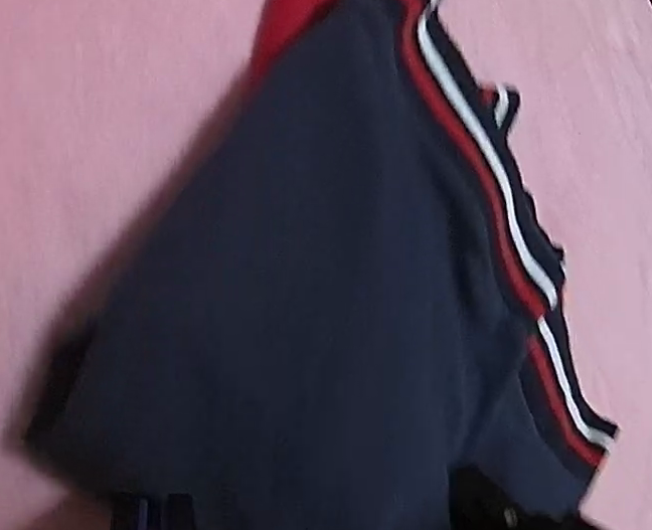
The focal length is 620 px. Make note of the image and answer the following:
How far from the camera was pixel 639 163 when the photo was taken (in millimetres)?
704

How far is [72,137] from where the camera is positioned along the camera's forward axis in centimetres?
16.0

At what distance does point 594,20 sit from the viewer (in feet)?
2.224

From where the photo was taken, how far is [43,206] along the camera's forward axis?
0.493 ft

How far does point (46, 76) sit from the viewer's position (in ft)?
0.512

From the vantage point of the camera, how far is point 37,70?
0.154 meters

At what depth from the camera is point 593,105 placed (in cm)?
57.2

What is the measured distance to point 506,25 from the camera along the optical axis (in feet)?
1.373

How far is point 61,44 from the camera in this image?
0.529ft
